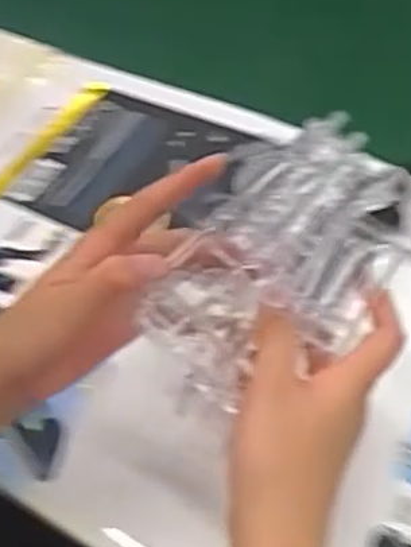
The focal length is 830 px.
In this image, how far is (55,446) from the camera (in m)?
0.50

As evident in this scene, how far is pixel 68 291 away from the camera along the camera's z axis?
38.7 cm

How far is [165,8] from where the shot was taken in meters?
0.84

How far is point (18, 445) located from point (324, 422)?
21.5 cm

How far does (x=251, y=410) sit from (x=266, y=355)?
28mm

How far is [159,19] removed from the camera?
0.83m

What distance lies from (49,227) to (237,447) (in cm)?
29.0

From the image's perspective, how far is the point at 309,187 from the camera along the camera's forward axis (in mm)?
390

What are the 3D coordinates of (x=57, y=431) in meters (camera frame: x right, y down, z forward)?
(-0.089, 0.094, 0.503)

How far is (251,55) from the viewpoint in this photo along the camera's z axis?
31.74 inches

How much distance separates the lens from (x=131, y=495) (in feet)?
1.57

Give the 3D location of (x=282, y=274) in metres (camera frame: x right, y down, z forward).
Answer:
(0.038, 0.000, 0.413)

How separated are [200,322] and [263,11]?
47.7cm

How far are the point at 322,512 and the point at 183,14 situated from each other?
633 mm

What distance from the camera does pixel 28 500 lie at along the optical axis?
0.48 m

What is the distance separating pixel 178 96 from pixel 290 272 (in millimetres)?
304

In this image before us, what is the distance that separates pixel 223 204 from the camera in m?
0.39

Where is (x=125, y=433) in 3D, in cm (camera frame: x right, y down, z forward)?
(-4.7, 9.4, 49.9)
